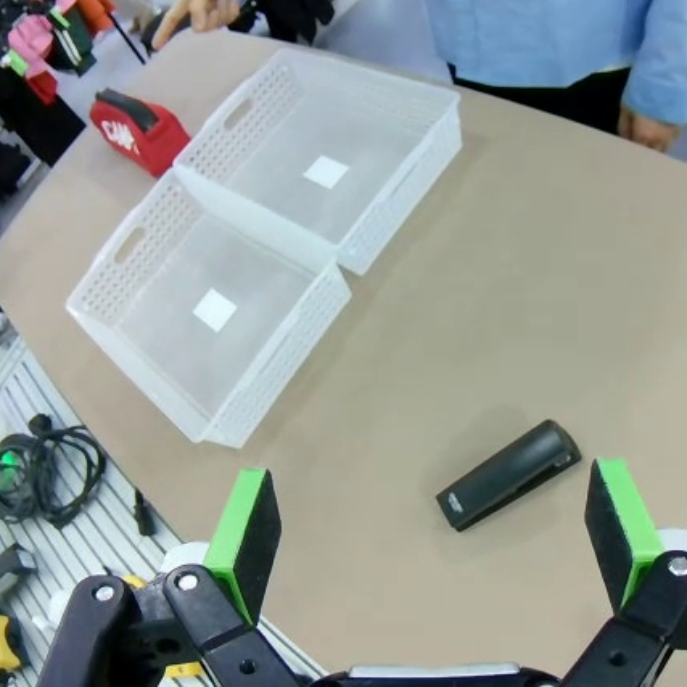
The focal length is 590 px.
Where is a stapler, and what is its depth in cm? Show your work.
Position in the image: (507, 475)
Edges: (446, 517), (571, 434)
Apparent size = √((571 − 446)² + (517 − 434)²) = 150 px
Actual size ≈ 11.6 cm
Depth = focal length × actual size / apparent size = 590 × 11.6 / 150 = 45.6 cm
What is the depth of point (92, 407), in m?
0.621
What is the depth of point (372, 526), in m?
0.483
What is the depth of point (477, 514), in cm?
43.3
